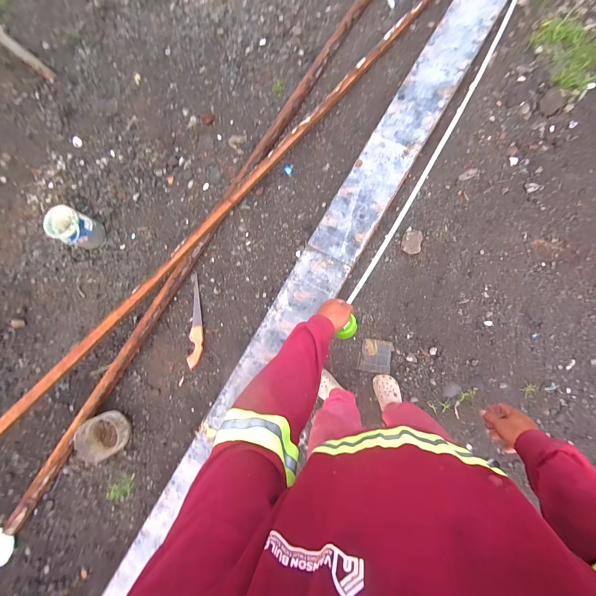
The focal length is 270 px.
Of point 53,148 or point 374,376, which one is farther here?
point 53,148

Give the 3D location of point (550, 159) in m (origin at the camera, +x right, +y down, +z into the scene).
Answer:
(1.165, -0.638, 1.241)

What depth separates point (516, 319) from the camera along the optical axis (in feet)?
3.919

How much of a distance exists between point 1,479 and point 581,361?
279.8 centimetres

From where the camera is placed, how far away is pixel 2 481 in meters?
1.379

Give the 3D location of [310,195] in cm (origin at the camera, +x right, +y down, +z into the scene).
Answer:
(6.5, -54.3, 142.4)

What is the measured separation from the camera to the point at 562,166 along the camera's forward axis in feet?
4.020

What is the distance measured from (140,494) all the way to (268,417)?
1506mm

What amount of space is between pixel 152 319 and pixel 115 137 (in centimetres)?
108.1

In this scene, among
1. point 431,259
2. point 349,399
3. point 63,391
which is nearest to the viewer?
point 349,399

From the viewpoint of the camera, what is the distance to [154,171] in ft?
5.033

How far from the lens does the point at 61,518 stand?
4.406ft

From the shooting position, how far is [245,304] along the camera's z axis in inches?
55.42

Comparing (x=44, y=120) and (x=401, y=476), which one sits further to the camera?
(x=44, y=120)

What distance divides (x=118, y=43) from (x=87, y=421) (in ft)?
7.029

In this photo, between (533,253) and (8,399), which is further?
(8,399)

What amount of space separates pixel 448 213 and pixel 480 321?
1.767 feet

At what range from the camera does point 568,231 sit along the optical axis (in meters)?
1.193

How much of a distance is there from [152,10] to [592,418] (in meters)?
3.050

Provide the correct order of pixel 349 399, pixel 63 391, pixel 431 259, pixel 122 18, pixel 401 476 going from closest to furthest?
pixel 401 476 → pixel 349 399 → pixel 431 259 → pixel 63 391 → pixel 122 18

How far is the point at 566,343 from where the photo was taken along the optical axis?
1144 millimetres

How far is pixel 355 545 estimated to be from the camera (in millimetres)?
204

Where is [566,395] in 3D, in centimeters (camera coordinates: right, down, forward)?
(112.3, 40.7, 112.2)
